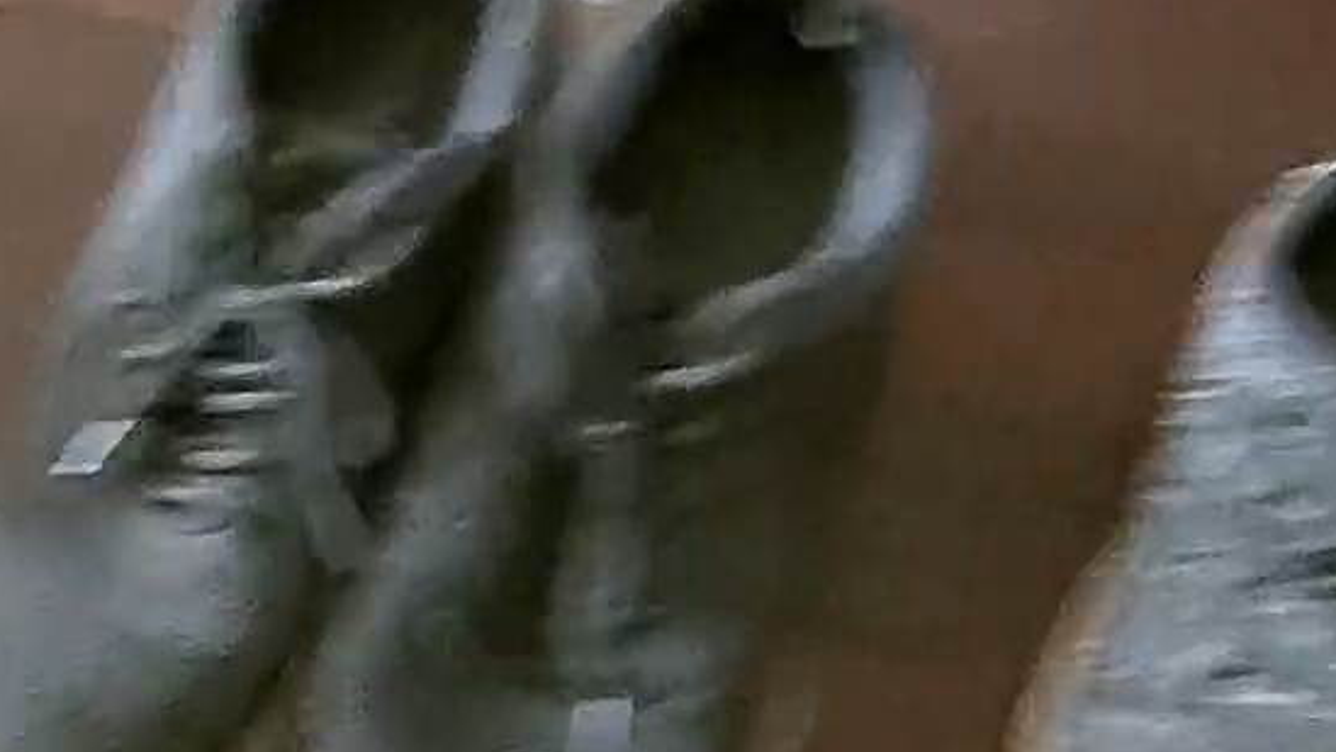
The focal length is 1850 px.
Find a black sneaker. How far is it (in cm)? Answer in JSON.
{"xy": [563, 709], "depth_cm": 39.7}
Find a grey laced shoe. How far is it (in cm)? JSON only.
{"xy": [1278, 675], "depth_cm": 40.5}
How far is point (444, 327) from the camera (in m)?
0.40
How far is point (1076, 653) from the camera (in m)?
0.43
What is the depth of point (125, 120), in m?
0.48
